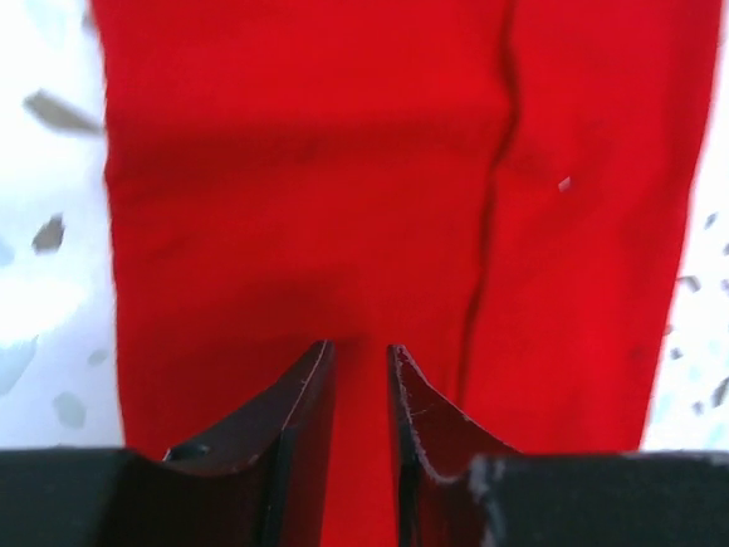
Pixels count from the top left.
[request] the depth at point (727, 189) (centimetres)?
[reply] 22.9 centimetres
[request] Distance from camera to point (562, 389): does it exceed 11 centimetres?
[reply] yes
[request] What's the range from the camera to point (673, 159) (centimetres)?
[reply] 20.3 centimetres
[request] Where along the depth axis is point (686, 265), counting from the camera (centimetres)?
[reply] 23.1 centimetres
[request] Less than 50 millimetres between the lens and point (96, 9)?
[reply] no
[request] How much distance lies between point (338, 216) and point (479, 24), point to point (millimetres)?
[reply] 77 millimetres
